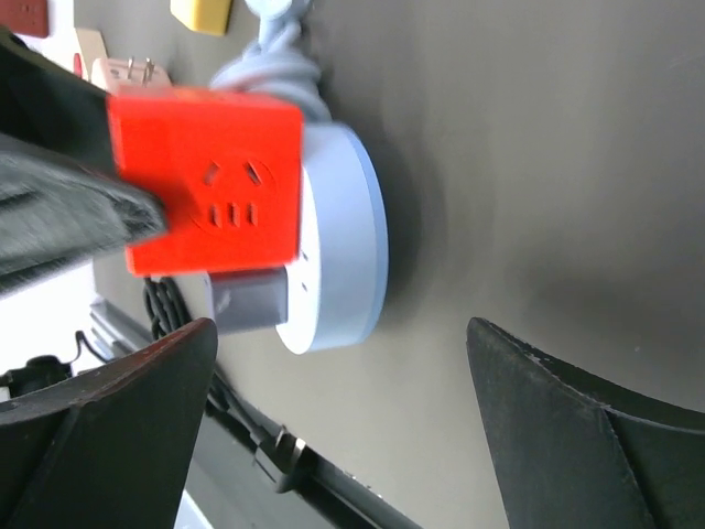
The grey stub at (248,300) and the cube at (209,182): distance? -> 5.7 cm
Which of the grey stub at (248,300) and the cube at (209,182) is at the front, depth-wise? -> The cube
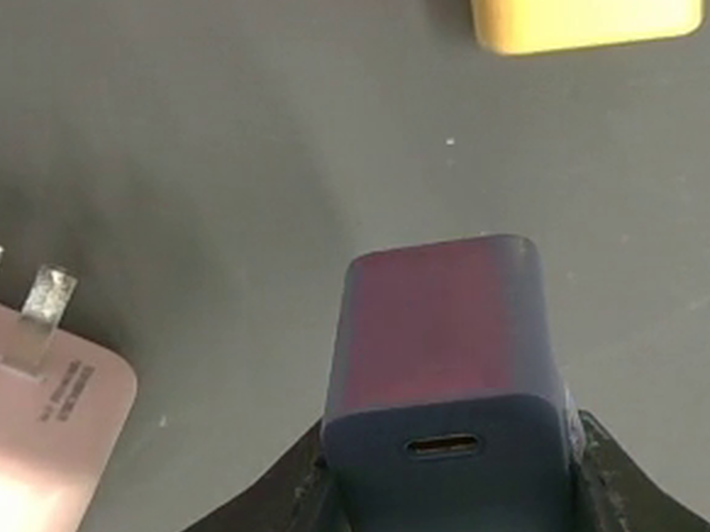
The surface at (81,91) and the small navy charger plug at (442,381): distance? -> 11.7 cm
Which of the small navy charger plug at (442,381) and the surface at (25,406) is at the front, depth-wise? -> The small navy charger plug at (442,381)
